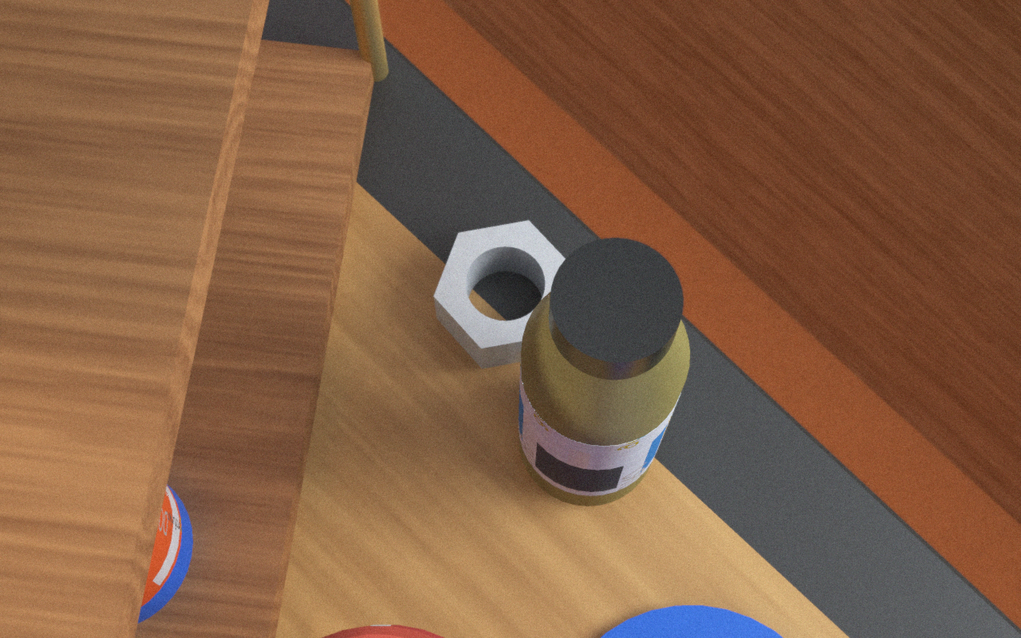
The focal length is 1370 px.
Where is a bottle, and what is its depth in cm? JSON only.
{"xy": [601, 372], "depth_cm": 31.0}
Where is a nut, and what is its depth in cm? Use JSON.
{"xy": [479, 263], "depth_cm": 42.7}
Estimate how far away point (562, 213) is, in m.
0.449
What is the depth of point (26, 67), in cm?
28.5
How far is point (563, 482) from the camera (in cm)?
39.3
